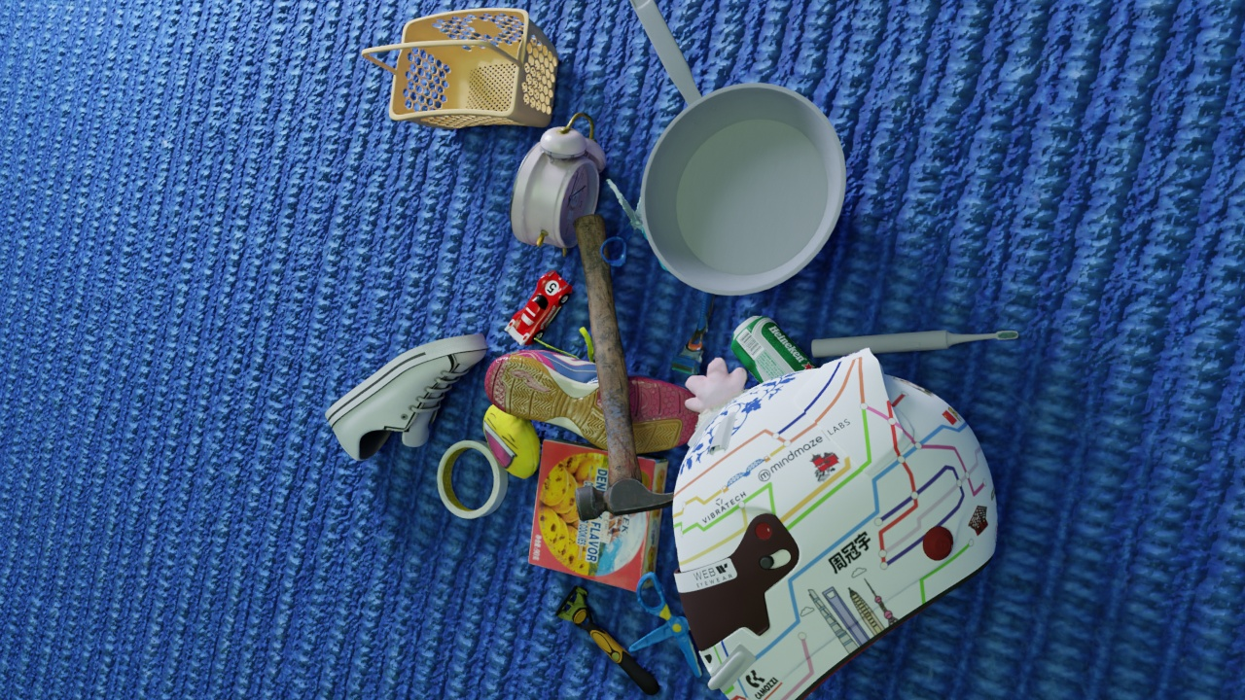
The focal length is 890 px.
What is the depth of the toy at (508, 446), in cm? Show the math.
Edges: (493, 404), (527, 478)
True size ≈ 9.3 cm
Apparent size = sqrt((527 - 493)^2 + (478 - 404)^2) = 81 px
Distance = focal length * true size / apparent size = 890 * 9.3 / 81 = 102.2 cm
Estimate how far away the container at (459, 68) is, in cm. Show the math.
Edges: (361, 56), (556, 53)
True size ≈ 22.6 cm
Apparent size = sqrt((556 - 361)^2 + (56 - 53)^2) = 195 px
Distance = focal length * true size / apparent size = 890 * 22.6 / 195 = 103.1 cm
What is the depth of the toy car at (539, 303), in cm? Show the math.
Edges: (562, 277), (515, 341)
True size ≈ 9.2 cm
Apparent size = sqrt((562 - 515)^2 + (341 - 277)^2) = 79 px
Distance = focal length * true size / apparent size = 890 * 9.2 / 79 = 103.6 cm
